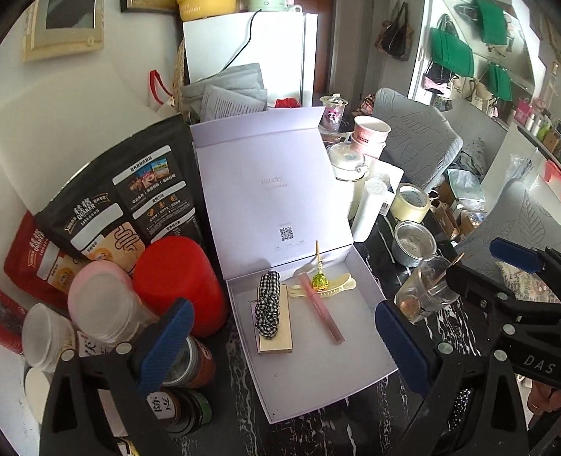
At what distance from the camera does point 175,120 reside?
0.245 metres

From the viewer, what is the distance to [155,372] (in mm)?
65

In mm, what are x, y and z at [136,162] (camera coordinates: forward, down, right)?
(234, -82, -178)

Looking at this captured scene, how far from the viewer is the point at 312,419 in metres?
0.243

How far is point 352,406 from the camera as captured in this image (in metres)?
0.253

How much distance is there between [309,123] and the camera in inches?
14.99

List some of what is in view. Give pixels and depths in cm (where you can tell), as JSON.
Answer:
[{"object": "open lilac box", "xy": [339, 373], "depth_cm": 28.8}, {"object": "checked scrunchie", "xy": [268, 306], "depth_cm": 28.4}, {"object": "green-wrapped lollipop", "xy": [319, 281], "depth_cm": 34.7}, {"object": "pink tube", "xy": [322, 310], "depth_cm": 34.1}, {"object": "cream hair clip", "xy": [343, 286], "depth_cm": 35.1}, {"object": "glass", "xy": [424, 291]}]

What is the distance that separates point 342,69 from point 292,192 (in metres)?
3.415

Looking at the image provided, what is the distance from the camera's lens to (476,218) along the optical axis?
120.2 cm

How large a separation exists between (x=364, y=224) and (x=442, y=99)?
191.2 cm

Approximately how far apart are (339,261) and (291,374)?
219mm

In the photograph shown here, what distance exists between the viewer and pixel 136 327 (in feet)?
0.479

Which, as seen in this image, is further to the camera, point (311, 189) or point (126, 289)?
point (311, 189)

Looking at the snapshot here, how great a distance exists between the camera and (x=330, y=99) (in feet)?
2.196

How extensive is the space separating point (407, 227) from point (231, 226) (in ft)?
1.156

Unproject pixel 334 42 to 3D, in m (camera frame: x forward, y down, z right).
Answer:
(2.581, -2.888, 0.816)

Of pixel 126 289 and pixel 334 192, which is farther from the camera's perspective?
pixel 334 192

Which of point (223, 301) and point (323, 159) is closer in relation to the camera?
point (223, 301)
